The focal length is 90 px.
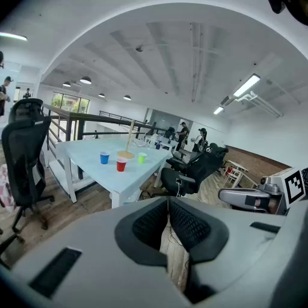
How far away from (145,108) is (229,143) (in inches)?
241.81

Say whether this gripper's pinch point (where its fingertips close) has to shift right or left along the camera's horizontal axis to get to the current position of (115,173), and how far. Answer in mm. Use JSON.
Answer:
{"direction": "left", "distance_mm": 279}

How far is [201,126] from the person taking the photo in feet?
17.520

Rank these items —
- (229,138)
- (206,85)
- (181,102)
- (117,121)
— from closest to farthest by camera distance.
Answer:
(117,121), (206,85), (229,138), (181,102)

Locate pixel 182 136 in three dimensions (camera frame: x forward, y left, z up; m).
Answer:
(4.385, -1.432, 0.876)

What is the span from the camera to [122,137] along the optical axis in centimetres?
154.0

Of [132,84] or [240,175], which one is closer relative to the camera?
[240,175]

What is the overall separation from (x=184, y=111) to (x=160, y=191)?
559.6 cm

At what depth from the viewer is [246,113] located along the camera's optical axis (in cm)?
270.4

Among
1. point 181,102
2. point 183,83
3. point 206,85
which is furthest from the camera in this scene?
point 181,102

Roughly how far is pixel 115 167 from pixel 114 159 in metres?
0.121

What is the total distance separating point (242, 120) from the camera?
3463 mm

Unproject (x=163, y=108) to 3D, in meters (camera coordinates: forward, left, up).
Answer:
(5.904, -0.590, 3.220)

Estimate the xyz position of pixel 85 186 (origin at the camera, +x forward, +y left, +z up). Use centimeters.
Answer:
(122.7, 106.4, -50.1)

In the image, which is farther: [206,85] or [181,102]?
[181,102]

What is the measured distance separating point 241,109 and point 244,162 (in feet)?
7.849

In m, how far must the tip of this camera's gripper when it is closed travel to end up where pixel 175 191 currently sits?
1.209

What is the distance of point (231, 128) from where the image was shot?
14.498 feet

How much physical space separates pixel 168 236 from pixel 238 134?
18.235 feet

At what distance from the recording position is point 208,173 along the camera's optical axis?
1.183 metres

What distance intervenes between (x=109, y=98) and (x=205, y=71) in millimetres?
7144

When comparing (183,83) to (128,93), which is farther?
(128,93)

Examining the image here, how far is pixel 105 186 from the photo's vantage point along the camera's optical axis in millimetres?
470

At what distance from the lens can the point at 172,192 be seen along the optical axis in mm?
1250

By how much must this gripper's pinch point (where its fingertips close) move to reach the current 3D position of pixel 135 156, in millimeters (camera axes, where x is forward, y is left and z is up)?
(831, 220, 23)

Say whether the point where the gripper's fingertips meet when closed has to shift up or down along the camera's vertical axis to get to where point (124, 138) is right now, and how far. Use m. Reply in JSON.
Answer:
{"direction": "up", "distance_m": 0.307}

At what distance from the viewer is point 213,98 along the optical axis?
3.966 m
